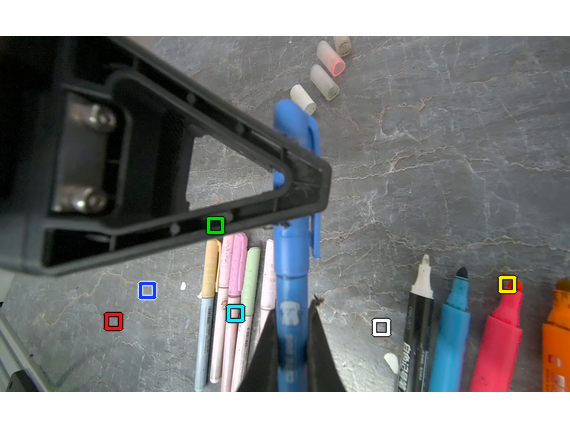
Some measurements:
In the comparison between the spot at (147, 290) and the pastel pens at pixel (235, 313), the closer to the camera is the pastel pens at pixel (235, 313).
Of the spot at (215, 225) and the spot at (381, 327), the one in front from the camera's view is the spot at (215, 225).
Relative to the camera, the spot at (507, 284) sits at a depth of 13 centimeters.
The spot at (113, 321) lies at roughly 27 centimeters from the camera.
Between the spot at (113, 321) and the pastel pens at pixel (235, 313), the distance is 20 centimeters.
